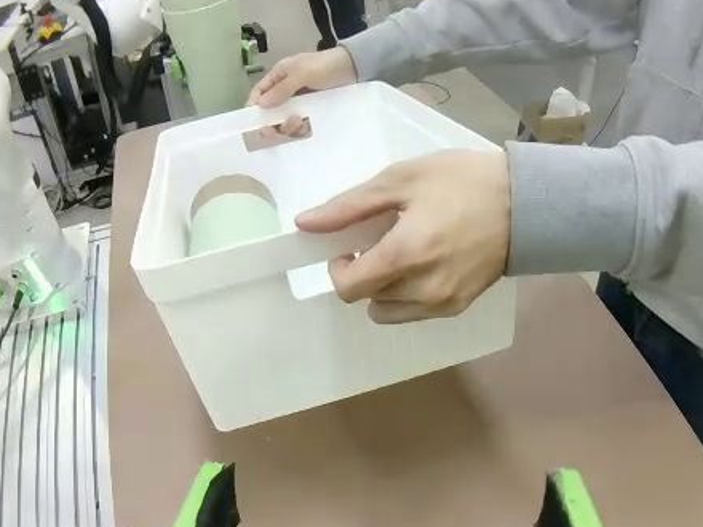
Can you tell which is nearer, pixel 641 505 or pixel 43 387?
pixel 641 505

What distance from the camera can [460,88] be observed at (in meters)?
3.124

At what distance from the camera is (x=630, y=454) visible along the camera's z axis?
51.3 centimetres

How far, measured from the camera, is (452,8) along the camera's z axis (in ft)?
2.064

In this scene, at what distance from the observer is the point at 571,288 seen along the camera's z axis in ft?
2.263

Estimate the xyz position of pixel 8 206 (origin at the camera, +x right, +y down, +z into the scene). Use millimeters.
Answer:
(-550, -99, 809)

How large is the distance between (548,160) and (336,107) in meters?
0.365

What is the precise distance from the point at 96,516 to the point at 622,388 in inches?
25.66

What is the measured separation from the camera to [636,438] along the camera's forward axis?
52.6 cm

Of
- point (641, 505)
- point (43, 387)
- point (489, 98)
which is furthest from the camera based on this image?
point (489, 98)

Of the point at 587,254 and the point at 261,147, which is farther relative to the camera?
the point at 261,147

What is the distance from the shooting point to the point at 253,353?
39.5cm

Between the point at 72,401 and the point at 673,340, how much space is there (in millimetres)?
836

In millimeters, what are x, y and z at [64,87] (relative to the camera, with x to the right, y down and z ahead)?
(-1356, -856, 2412)

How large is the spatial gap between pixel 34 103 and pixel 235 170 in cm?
205.9

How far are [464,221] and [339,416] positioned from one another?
0.328 meters

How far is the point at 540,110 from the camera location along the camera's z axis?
2.449 metres

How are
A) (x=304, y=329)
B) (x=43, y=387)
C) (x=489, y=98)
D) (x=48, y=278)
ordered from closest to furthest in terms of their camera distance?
(x=304, y=329)
(x=43, y=387)
(x=48, y=278)
(x=489, y=98)

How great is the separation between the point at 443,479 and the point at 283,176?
0.370 metres

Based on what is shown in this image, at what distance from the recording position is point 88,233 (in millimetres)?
1037

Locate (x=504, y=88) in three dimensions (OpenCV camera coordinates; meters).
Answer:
(0.884, -1.027, 3.170)

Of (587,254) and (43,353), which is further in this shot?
(43,353)

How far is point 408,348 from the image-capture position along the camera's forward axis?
1.428ft
